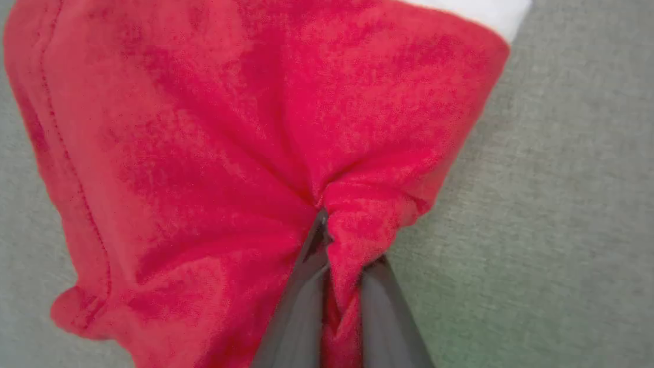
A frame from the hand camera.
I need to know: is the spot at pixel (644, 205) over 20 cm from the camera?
nope

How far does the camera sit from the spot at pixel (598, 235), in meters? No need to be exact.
0.10

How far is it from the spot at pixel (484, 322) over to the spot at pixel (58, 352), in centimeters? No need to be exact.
19

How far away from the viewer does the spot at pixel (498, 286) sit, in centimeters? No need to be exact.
10

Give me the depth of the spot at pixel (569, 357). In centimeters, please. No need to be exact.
9

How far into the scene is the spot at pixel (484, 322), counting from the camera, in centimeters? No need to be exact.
10

